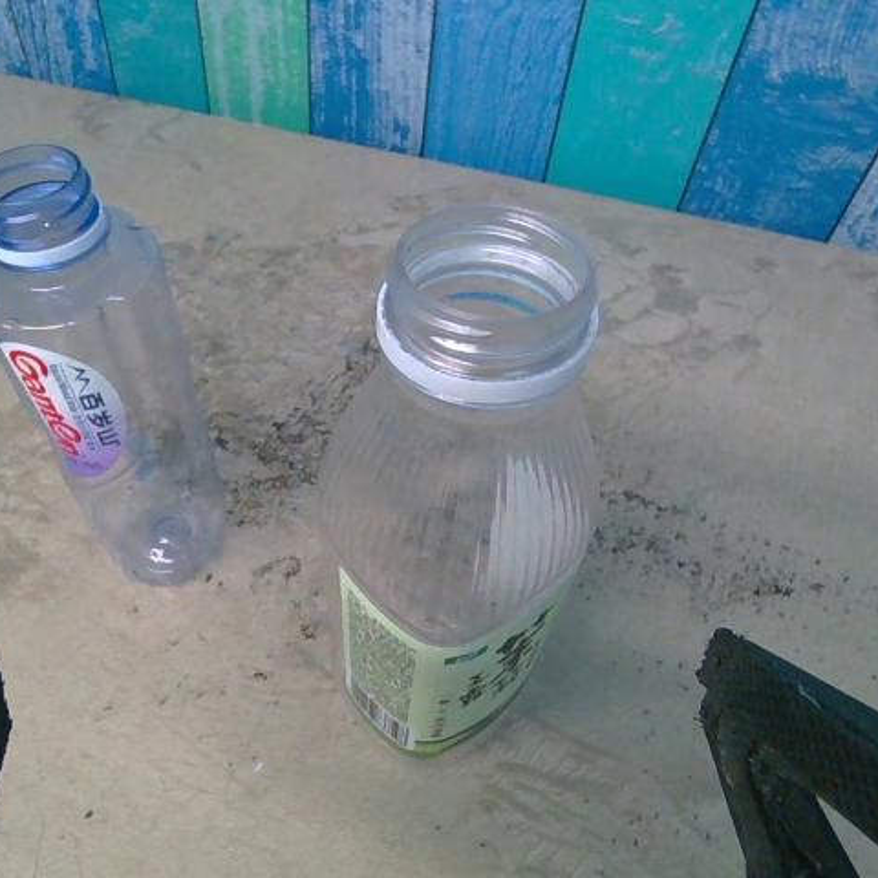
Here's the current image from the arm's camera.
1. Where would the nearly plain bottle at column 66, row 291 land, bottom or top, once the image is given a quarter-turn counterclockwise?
bottom
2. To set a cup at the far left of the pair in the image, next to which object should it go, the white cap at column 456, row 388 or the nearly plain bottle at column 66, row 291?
the nearly plain bottle
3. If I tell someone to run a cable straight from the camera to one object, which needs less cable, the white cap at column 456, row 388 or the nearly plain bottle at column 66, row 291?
the white cap
